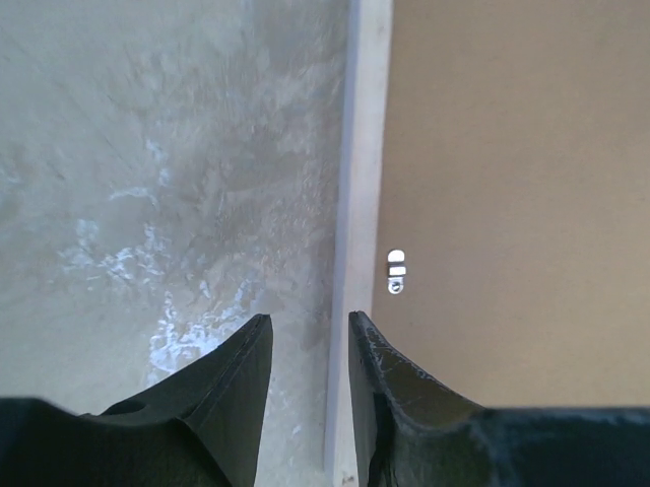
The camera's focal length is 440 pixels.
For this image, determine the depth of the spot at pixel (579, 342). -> 26 cm
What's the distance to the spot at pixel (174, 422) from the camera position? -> 6 cm
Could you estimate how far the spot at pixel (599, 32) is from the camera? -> 24 cm
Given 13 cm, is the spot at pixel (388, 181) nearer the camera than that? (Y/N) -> N
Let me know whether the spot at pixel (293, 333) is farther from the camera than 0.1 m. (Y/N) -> Y
